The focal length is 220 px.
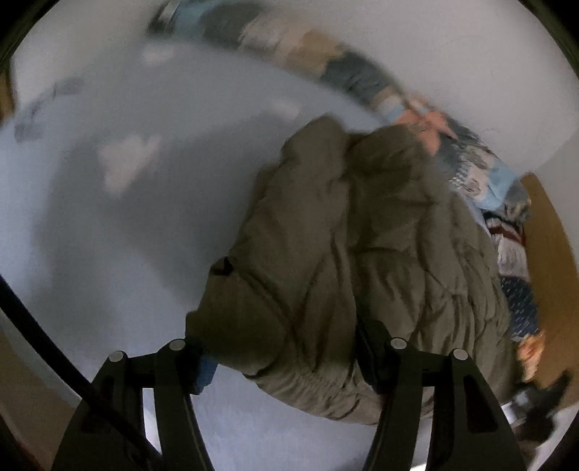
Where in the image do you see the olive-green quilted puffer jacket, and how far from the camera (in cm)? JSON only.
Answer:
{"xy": [347, 261], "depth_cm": 14.5}

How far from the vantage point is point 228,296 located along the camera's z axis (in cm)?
10.1

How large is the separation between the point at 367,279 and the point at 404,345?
0.080 metres

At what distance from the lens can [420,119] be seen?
22.78 inches

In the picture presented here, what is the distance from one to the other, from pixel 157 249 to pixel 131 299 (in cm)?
6.3

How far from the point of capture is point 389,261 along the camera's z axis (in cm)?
15.6

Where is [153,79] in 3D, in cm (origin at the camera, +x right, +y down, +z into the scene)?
(-29.7, -35.7, 32.3)

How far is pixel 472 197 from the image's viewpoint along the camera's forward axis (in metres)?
0.639

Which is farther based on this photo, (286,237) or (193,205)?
(193,205)

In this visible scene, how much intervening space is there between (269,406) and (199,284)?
148 millimetres

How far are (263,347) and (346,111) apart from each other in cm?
64.4

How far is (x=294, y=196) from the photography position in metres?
0.141

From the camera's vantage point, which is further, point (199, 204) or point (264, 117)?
point (264, 117)

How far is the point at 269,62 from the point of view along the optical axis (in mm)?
505

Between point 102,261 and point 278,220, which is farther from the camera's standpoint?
point 102,261

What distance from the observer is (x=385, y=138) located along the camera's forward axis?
199 mm

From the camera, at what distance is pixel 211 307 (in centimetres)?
9.7

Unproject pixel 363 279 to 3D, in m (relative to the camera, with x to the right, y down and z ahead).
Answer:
(0.052, 0.026, 0.149)
